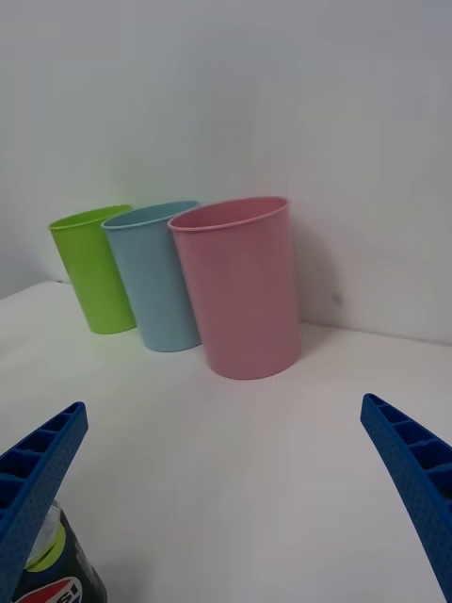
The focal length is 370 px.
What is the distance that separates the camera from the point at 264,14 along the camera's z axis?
45.8 centimetres

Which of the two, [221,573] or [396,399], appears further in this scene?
[396,399]

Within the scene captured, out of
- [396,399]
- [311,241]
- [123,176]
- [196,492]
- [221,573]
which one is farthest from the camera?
[123,176]

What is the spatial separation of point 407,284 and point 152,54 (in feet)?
1.714

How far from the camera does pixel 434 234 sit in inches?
18.11

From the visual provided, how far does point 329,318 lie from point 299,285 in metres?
0.073

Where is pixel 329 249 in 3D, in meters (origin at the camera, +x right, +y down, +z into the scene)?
(0.159, -0.082, 0.551)

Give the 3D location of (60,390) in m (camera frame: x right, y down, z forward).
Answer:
(-0.256, 0.137, 0.584)

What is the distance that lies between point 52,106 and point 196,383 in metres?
0.676

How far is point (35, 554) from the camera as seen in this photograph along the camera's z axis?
22.8 cm

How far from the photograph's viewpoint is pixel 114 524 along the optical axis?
0.351m

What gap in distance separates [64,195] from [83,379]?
1.714ft

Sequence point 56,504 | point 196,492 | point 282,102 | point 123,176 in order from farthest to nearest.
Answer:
point 123,176
point 282,102
point 196,492
point 56,504

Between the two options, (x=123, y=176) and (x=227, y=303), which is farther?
(x=123, y=176)

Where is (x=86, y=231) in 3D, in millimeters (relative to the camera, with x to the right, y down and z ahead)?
(-236, -127, 642)

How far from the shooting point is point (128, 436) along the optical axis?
1.509ft

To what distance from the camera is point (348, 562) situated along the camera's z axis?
0.285 meters

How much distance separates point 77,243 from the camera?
0.653m

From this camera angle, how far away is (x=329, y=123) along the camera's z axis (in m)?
0.473

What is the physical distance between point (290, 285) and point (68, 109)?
613 millimetres

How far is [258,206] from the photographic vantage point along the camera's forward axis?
0.549m

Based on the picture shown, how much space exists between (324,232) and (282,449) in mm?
313

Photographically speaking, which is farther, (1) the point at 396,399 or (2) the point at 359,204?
(2) the point at 359,204
